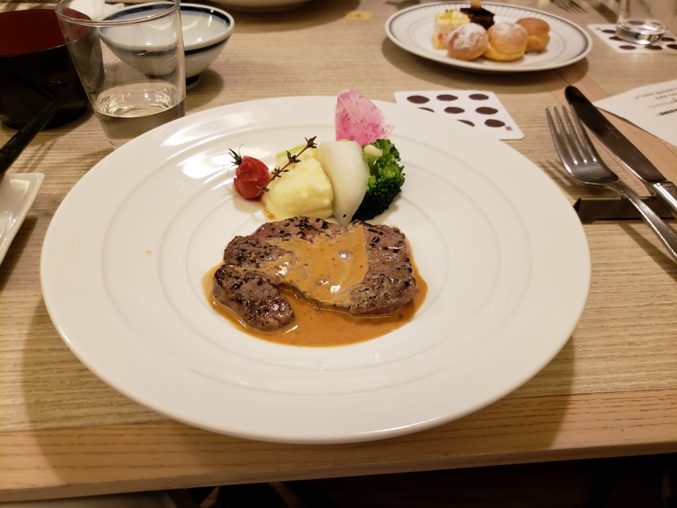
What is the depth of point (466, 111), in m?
0.419
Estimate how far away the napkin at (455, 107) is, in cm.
42.1
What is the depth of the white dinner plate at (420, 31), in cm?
52.8
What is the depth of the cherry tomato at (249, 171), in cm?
30.3
